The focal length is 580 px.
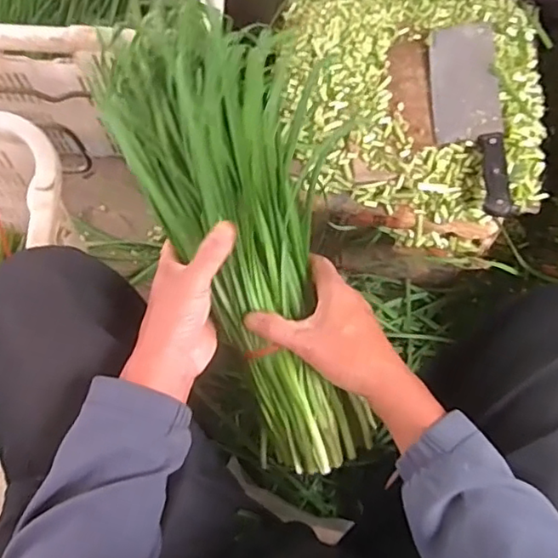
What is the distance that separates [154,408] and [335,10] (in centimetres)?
62.9

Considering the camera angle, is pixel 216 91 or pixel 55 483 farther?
pixel 216 91

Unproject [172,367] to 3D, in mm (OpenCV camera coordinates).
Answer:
(-89, 73, 480)

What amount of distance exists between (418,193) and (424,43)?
0.758 feet

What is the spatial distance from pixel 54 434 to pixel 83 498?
0.069m

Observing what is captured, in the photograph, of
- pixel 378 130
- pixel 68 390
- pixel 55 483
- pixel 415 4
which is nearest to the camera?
pixel 55 483

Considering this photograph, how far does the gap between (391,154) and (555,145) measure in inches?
19.61

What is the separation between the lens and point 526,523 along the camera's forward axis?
1.365 ft

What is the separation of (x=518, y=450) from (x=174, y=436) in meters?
0.286

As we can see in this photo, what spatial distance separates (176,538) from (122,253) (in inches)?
24.07

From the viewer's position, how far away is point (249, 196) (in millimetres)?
522

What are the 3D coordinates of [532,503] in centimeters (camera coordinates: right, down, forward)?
(18.3, 16.3, 42.4)

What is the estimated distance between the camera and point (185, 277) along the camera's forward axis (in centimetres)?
49.9

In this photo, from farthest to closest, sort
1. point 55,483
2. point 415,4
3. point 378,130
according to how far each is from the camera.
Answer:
1. point 415,4
2. point 378,130
3. point 55,483

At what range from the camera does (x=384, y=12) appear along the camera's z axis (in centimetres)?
84.8

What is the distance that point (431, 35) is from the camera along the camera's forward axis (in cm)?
83.2

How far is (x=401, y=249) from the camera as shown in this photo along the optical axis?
788 millimetres

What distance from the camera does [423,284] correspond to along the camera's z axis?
0.977m

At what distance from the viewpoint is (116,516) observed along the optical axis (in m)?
0.441

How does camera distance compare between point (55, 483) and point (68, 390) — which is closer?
point (55, 483)

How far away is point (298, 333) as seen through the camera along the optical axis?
49.5 cm

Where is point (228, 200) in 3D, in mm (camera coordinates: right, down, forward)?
(-45, -69, 515)

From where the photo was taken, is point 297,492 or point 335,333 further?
point 297,492
